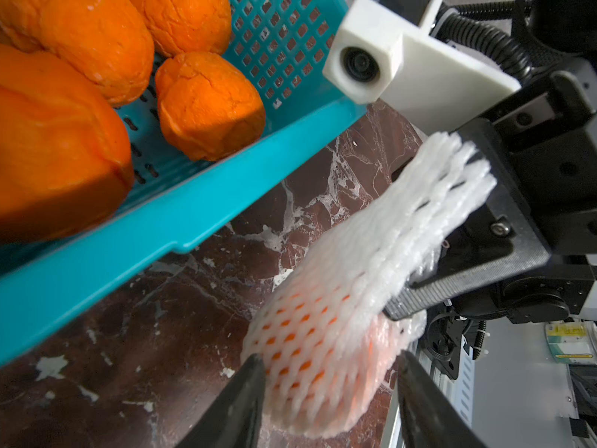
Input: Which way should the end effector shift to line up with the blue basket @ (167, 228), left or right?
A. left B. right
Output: A. left
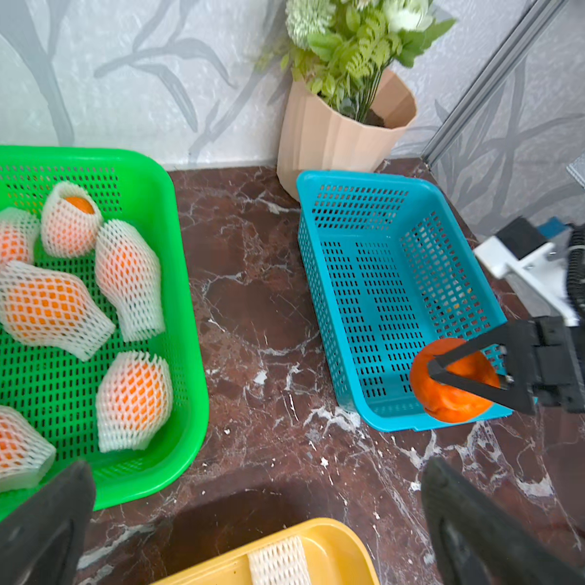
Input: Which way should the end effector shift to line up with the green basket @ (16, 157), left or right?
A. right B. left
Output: B. left
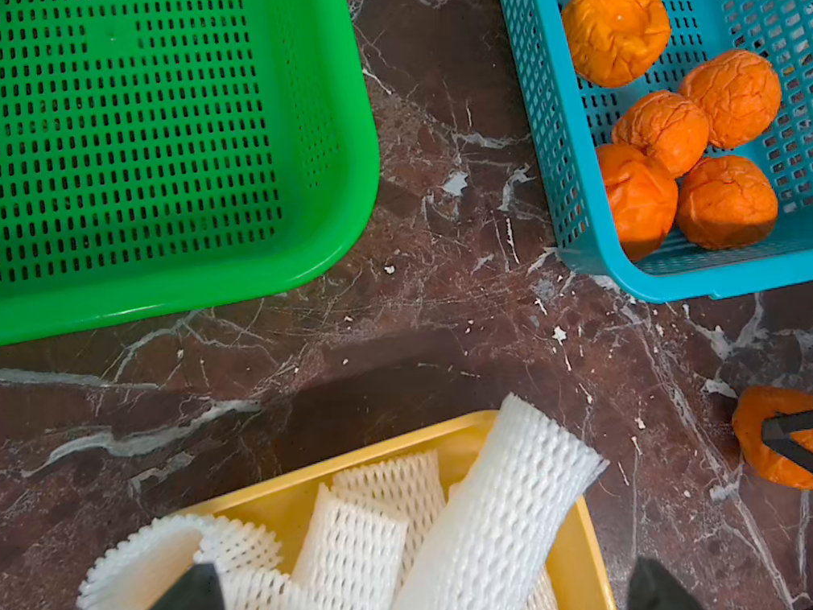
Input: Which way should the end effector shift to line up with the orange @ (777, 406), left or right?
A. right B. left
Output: A. right
